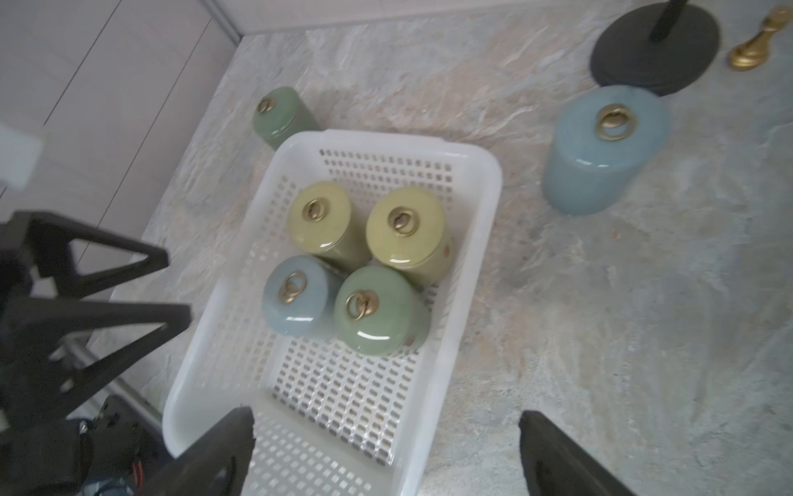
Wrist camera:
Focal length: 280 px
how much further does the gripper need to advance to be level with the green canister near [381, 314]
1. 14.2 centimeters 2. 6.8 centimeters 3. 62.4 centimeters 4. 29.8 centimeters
1

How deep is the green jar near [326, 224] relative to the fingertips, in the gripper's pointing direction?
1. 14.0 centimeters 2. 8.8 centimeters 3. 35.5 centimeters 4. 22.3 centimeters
4

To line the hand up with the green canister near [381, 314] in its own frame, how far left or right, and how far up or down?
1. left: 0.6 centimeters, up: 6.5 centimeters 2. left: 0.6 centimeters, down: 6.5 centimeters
2

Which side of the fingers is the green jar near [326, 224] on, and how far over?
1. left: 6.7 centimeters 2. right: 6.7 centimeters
1

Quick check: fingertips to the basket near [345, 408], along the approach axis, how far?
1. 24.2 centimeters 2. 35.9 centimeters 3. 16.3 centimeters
3

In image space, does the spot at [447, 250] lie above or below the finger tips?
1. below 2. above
2

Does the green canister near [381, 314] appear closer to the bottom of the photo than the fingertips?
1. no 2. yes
1

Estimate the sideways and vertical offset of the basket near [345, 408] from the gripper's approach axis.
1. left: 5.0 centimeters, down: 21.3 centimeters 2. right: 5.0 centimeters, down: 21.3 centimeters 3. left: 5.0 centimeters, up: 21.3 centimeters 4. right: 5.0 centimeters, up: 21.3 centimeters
1

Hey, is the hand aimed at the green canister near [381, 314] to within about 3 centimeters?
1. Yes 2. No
2

